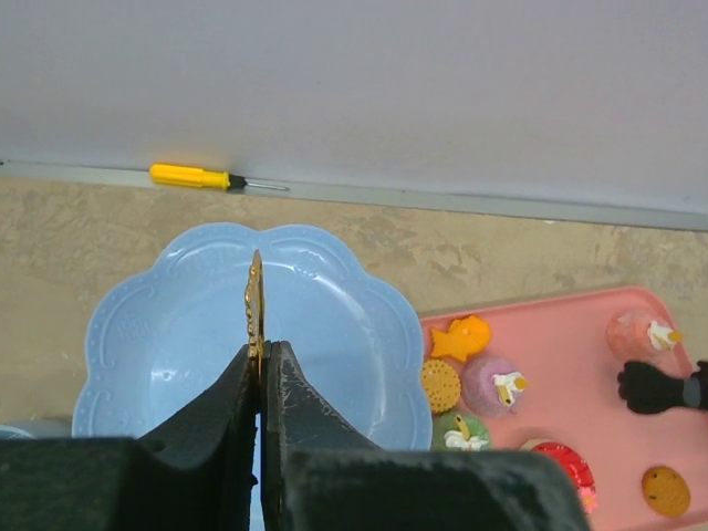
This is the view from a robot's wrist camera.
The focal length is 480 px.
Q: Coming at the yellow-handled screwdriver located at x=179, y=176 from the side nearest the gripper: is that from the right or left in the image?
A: Right.
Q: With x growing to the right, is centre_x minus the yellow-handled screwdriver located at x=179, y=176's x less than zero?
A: No.
